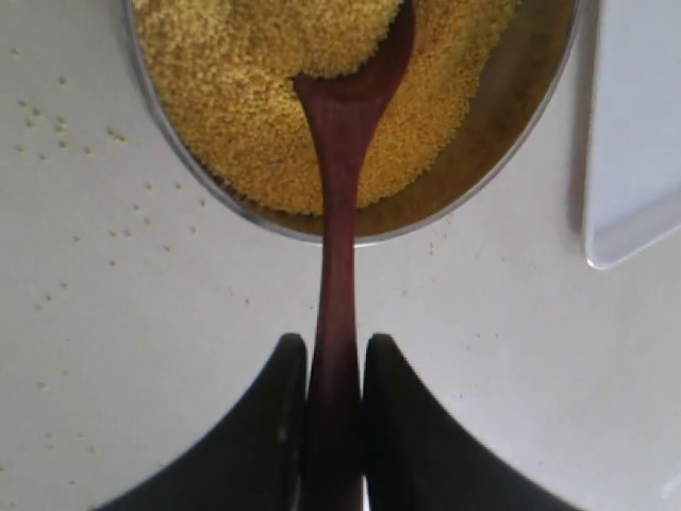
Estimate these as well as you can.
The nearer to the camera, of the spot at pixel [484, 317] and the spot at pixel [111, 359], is the spot at pixel [111, 359].
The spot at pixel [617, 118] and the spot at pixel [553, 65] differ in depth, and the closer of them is the spot at pixel [553, 65].
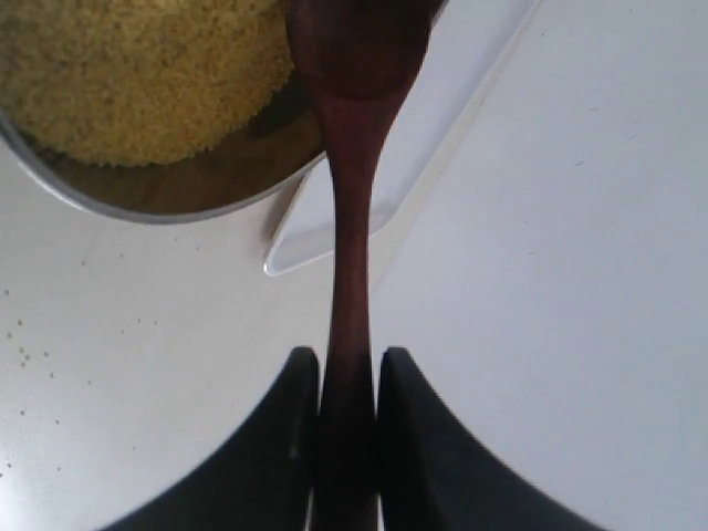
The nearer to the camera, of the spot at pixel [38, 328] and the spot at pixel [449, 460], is the spot at pixel [449, 460].
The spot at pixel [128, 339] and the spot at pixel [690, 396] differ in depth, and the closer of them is the spot at pixel [128, 339].
